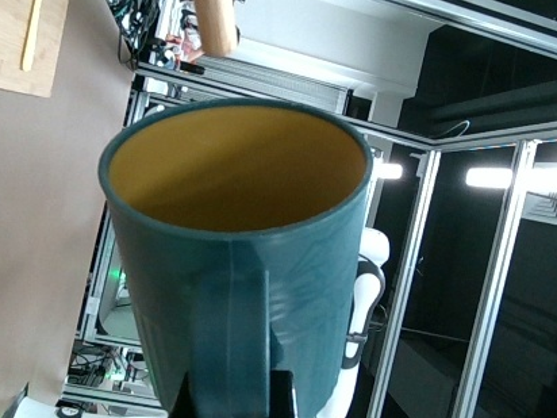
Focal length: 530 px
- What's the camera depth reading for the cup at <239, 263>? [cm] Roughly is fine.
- ~13cm.
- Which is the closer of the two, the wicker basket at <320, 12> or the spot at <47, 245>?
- Can't see any wicker basket.
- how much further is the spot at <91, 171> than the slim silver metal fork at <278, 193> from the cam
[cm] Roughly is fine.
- Not in frame.
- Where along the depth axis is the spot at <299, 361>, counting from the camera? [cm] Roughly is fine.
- ~17cm.
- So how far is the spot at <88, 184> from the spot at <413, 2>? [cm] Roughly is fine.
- ~104cm.
